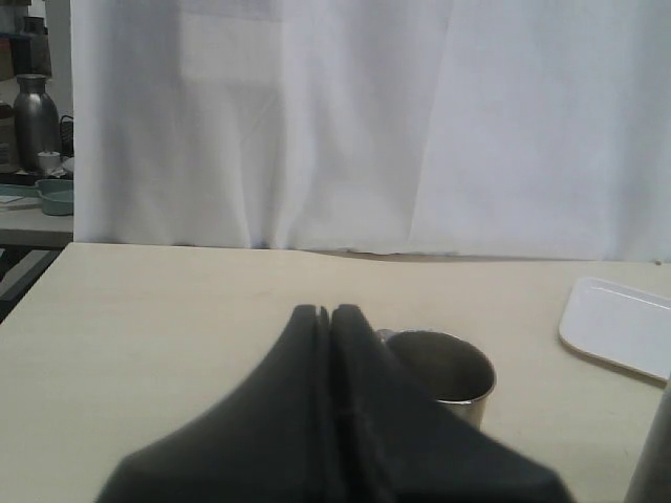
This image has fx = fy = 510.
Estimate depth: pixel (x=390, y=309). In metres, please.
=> 0.596 m
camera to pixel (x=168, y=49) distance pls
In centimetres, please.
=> 62.4 cm
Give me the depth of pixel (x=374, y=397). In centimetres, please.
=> 7.6 cm
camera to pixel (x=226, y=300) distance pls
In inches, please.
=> 23.2 in
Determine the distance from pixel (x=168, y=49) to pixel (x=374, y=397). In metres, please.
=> 0.632 m
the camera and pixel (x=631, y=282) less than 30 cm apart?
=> no
